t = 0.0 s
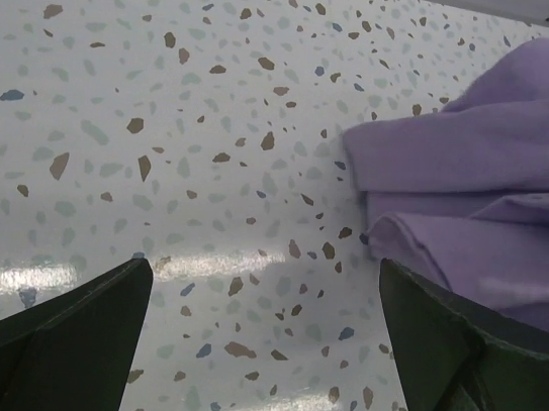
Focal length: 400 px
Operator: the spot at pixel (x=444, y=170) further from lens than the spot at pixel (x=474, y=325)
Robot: yes
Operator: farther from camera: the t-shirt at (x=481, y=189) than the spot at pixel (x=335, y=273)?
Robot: no
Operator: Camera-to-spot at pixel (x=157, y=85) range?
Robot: approximately 415 mm
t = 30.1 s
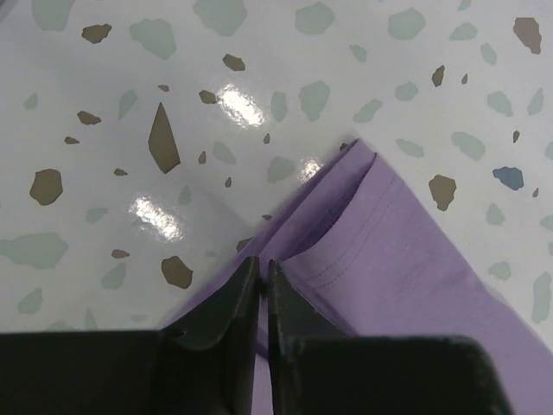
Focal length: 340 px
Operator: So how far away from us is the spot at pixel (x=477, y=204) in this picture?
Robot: approximately 182 mm
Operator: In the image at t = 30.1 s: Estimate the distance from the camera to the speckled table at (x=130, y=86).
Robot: approximately 159 mm
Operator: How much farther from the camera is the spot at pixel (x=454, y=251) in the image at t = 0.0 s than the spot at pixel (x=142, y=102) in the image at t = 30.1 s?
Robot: 132 mm
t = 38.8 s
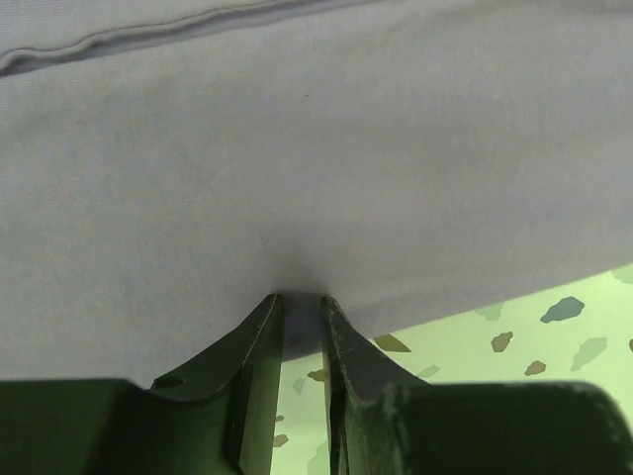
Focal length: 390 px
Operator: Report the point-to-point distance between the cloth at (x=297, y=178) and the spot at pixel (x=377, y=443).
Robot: approximately 109 mm
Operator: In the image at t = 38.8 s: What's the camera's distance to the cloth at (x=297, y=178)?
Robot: approximately 140 mm
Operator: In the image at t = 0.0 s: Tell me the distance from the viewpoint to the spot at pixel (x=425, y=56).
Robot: approximately 567 mm
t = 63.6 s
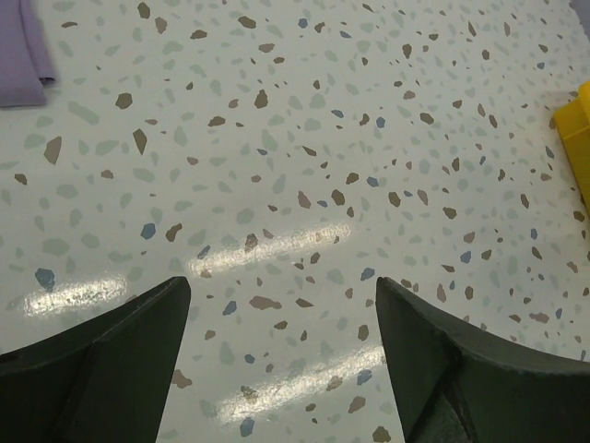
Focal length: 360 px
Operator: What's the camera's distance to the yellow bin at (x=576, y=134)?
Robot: approximately 506 mm
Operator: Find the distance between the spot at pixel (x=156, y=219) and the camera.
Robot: approximately 334 mm
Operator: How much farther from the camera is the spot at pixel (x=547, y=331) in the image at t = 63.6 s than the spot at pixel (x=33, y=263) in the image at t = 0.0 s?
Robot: 102 mm
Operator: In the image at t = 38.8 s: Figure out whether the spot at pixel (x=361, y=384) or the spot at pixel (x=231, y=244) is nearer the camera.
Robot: the spot at pixel (x=361, y=384)
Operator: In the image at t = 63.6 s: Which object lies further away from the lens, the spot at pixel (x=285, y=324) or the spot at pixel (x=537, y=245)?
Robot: the spot at pixel (x=537, y=245)
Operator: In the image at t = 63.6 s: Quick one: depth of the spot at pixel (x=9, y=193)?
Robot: approximately 303 mm
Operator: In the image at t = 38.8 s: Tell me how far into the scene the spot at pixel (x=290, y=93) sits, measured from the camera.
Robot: approximately 129 mm
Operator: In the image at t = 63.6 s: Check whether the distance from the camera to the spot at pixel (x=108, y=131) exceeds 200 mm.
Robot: yes
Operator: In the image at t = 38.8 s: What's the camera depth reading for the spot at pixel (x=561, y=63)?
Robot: approximately 134 mm
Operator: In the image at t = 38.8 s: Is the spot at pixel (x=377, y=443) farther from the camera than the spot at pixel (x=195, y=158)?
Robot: no
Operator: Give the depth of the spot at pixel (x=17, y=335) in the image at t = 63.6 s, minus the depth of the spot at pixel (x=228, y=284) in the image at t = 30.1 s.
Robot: 172 mm
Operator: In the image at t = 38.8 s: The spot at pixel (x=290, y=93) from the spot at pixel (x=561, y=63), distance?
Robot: approximately 96 mm
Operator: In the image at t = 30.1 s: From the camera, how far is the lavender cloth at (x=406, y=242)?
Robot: approximately 178 mm
